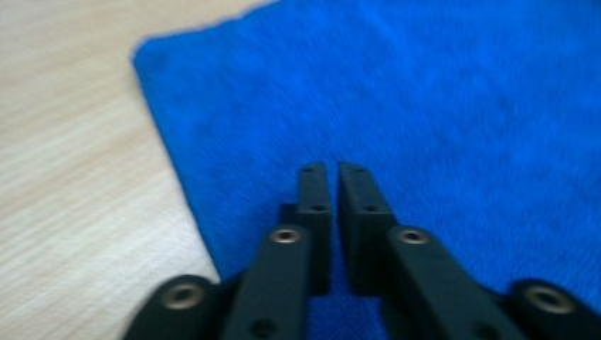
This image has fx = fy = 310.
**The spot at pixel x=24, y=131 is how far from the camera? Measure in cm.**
Roughly 14.8 cm

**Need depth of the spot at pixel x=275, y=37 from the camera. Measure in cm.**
Roughly 17.9 cm

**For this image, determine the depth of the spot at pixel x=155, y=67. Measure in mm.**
Roughly 165 mm

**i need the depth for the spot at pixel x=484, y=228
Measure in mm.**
Roughly 129 mm

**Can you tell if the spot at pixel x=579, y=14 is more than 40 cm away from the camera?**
No

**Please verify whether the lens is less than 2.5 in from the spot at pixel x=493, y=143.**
No

